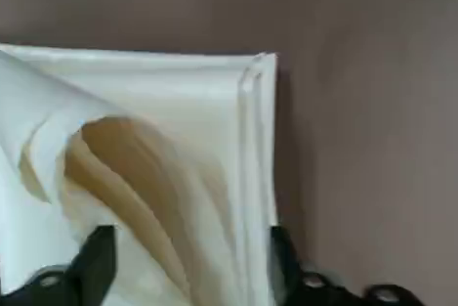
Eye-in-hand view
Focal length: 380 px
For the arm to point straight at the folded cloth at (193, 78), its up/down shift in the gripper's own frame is 6.5 cm up.
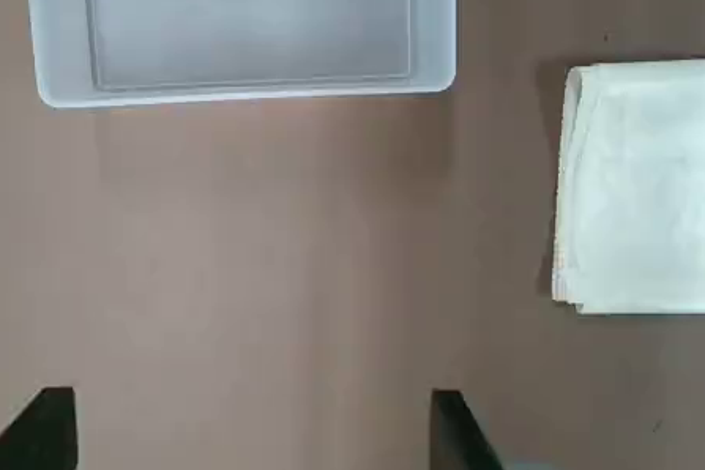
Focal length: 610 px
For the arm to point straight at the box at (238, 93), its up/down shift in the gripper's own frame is 9.2 cm up.
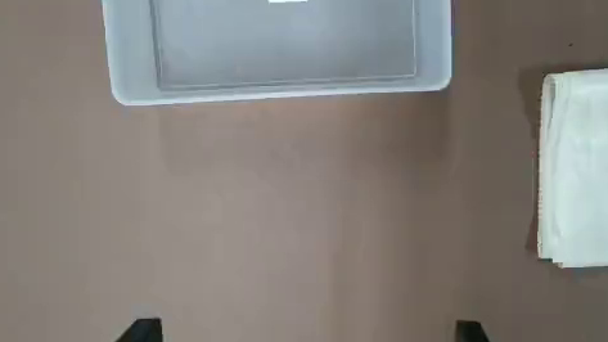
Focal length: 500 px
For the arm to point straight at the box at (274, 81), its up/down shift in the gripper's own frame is 9.4 cm up.
